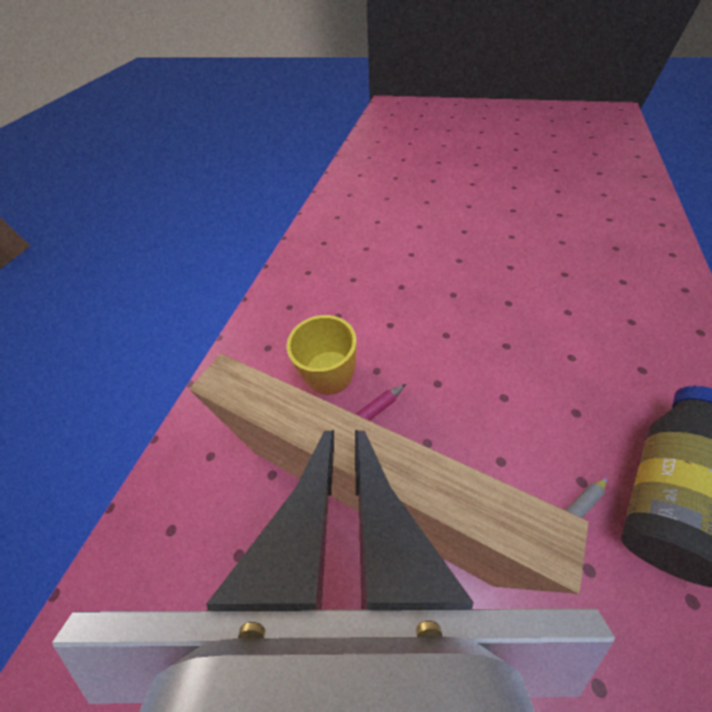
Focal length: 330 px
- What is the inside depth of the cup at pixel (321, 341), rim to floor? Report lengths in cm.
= 4.7
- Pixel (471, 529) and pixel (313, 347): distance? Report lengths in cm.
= 21.7
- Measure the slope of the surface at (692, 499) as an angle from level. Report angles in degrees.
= 20
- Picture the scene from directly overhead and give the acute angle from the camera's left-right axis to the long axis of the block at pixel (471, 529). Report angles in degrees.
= 28
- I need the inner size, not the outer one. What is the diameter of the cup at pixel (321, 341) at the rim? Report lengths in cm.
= 5.4
